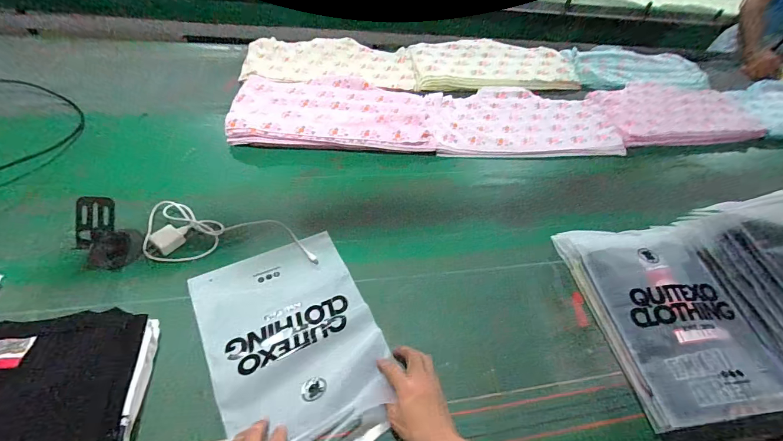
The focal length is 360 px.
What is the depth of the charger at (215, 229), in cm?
65.0
